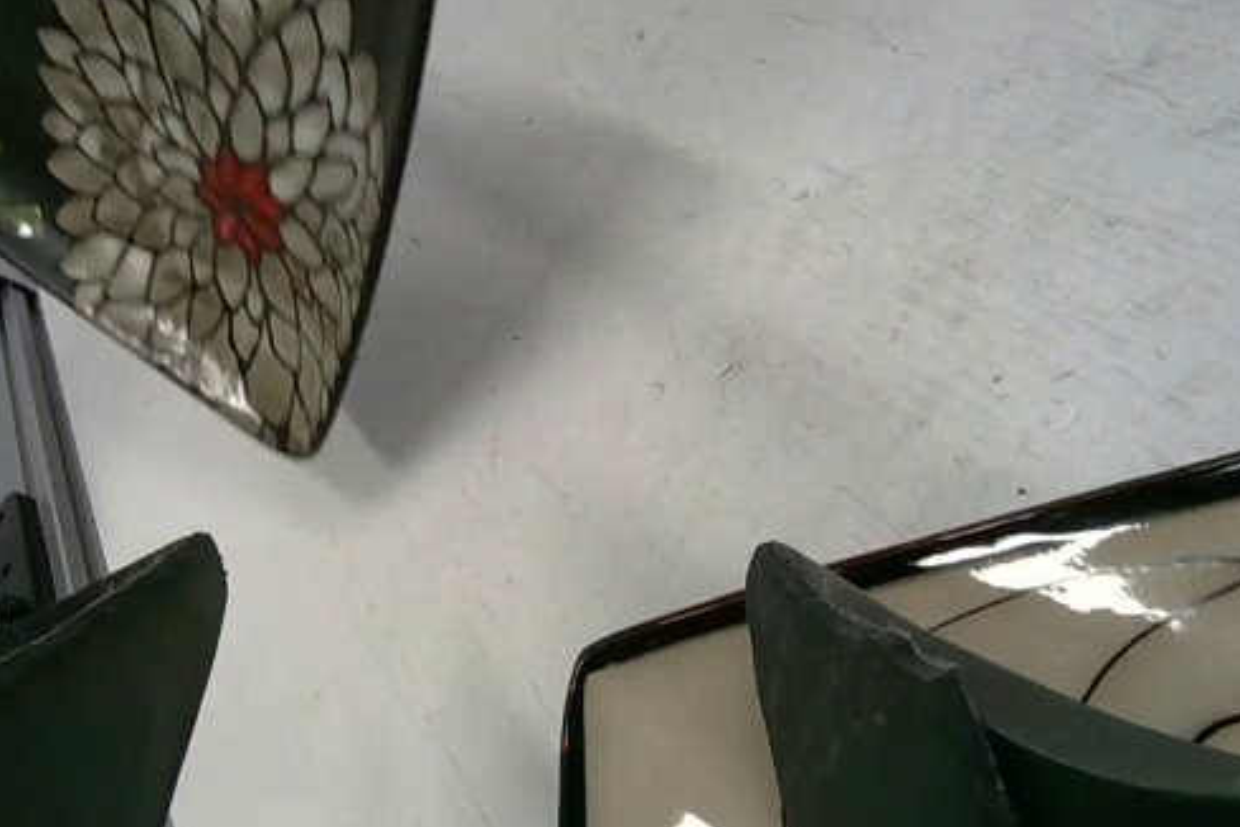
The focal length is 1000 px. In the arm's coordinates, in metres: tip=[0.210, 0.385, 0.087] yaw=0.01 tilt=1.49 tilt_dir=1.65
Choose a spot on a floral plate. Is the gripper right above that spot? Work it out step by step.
Floral plate: pixel (135, 49)
Going straight down, the gripper lands at: (675, 669)
Offset right in the image ≈ -0.077 m
Offset up in the image ≈ 0.145 m
Image right, in the arm's axes = (cos(yaw), sin(yaw)) = (cos(0.01), sin(0.01)) = (1.000, 0.010)
Image up, in the arm's axes = (-sin(yaw), cos(yaw)) = (-0.010, 1.000)
Move = offset right × image right + offset up × image up = -0.077 × (1.000, 0.010) + 0.145 × (-0.010, 1.000) = (-0.078, 0.144) m
New position = tip + move = (0.210, 0.385) + (-0.078, 0.144) = (0.132, 0.529) m
Length of the move = √((-0.078)² + 0.144²) = 0.164 m
Lined up (within 0.02 m)? 0.164 ≥ 0.02, so no
